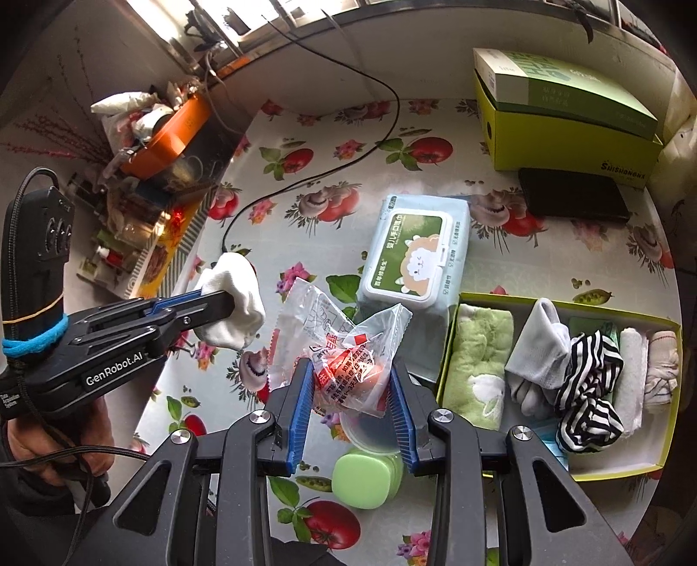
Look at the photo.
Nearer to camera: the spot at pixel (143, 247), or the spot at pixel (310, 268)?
spot at pixel (310, 268)

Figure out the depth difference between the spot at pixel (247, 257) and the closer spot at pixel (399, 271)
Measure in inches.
7.2

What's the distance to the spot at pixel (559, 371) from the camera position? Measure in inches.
5.8

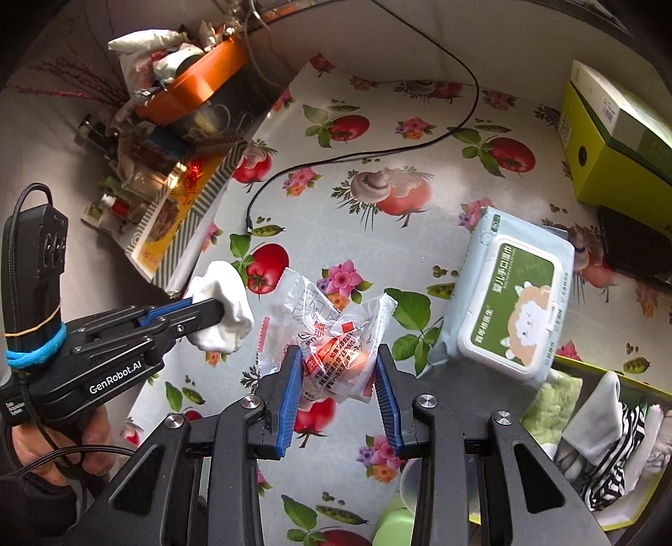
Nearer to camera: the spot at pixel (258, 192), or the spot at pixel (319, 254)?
spot at pixel (319, 254)

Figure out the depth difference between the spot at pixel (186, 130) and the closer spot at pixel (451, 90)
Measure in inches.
6.1

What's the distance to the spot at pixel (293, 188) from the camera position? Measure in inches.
13.6

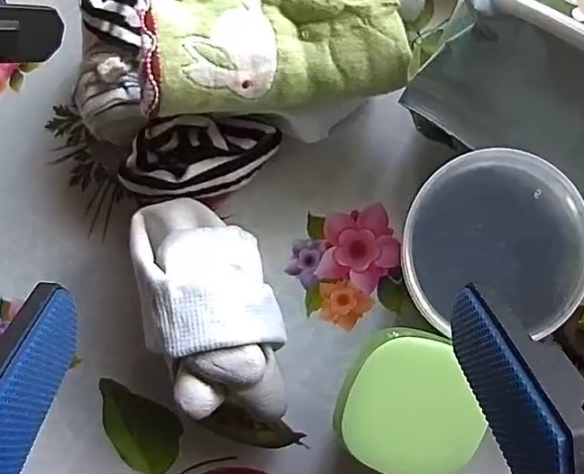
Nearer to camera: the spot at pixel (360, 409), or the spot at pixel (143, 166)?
spot at pixel (360, 409)

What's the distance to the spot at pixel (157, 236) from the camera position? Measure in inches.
9.0

